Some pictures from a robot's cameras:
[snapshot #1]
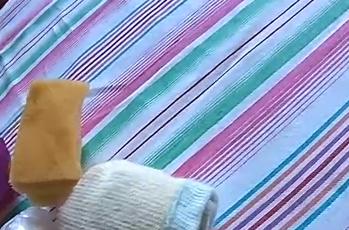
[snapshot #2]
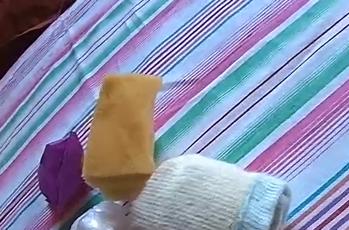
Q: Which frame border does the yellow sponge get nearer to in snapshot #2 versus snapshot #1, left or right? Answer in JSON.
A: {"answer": "right"}
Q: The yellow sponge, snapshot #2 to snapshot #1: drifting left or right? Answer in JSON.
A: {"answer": "left"}
